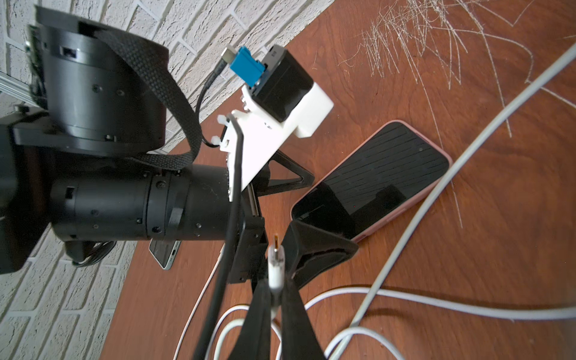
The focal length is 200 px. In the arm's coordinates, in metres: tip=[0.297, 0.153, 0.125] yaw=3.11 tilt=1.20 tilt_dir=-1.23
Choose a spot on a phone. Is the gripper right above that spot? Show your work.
Phone: at (397, 165)
Spot straight below the gripper: (371, 304)
Offset right in the image ≈ 0.050 m
Offset up in the image ≈ 0.106 m
Image right, in the arm's axes = (cos(yaw), sin(yaw)) = (cos(3.11), sin(3.11)) = (-1.000, 0.032)
Image up, in the arm's axes = (-sin(yaw), cos(yaw)) = (-0.032, -1.000)
Move = offset right · image right + offset up · image up = 0.050 · (-1.000, 0.032) + 0.106 · (-0.032, -1.000) = (-0.053, -0.104) m
Goal = tip + move = (0.297, 0.153) + (-0.053, -0.104) = (0.244, 0.049) m
Distance to move = √((-0.053)² + (-0.104)²) = 0.117 m
Lined up (within 0.02 m)? 0.117 ≥ 0.02, so no
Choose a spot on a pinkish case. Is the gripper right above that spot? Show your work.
Pinkish case: at (421, 195)
Spot straight below the gripper: (371, 304)
Offset right in the image ≈ 0.058 m
Offset up in the image ≈ 0.073 m
Image right, in the arm's axes = (cos(yaw), sin(yaw)) = (cos(3.11), sin(3.11)) = (-1.000, 0.032)
Image up, in the arm's axes = (-sin(yaw), cos(yaw)) = (-0.032, -1.000)
Move = offset right · image right + offset up · image up = 0.058 · (-1.000, 0.032) + 0.073 · (-0.032, -1.000) = (-0.060, -0.071) m
Goal = tip + move = (0.297, 0.153) + (-0.060, -0.071) = (0.237, 0.082) m
Distance to move = √((-0.060)² + (-0.071)²) = 0.093 m
Lined up (within 0.02 m)? 0.093 ≥ 0.02, so no
